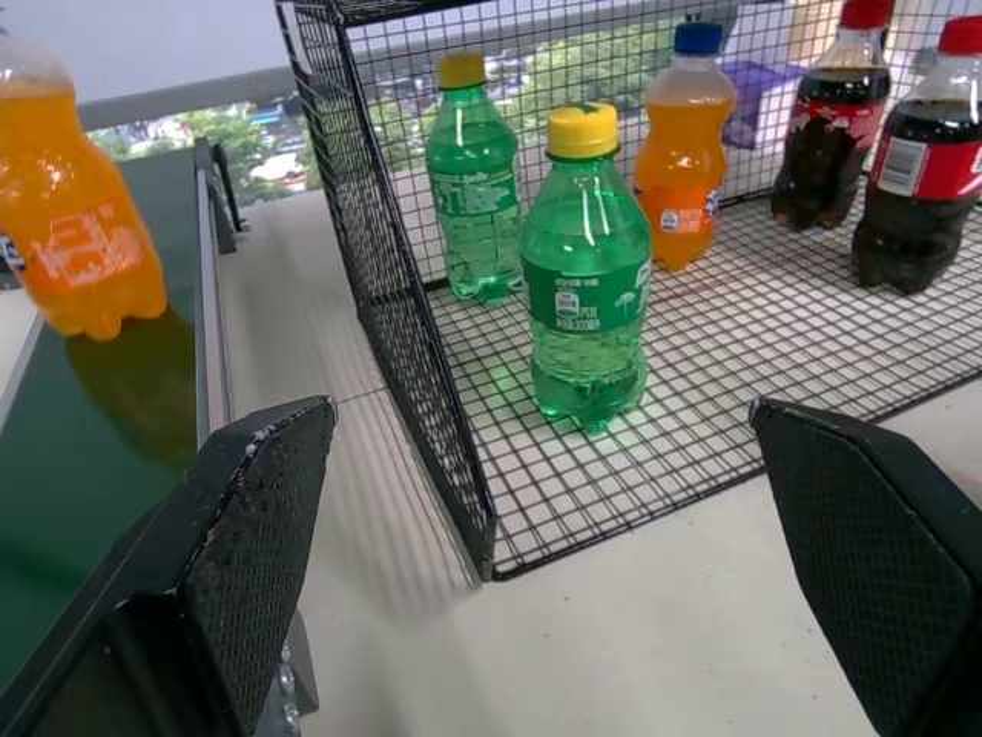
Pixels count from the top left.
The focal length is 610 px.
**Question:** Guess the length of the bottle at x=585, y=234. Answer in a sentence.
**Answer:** It measures roughly 6.2in.

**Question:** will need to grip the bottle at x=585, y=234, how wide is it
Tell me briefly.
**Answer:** Somewhere near 2.2in.

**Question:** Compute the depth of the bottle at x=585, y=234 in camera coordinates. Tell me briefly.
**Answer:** 10.3in from the camera.

